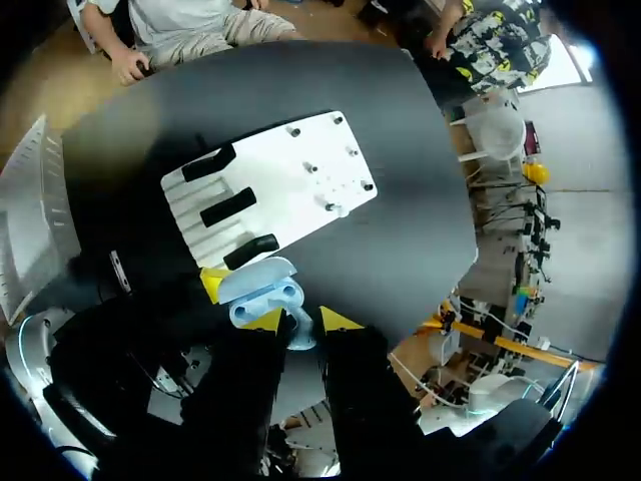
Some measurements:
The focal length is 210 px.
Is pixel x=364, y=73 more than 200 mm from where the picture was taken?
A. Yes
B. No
A
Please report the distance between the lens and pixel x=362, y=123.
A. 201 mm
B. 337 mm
B
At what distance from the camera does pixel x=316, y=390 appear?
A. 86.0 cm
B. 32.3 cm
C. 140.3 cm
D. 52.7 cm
B
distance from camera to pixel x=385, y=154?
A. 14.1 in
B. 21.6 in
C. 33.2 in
A
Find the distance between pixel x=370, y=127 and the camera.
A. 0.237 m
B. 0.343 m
B
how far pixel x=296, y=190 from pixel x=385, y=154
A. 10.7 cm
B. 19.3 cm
B
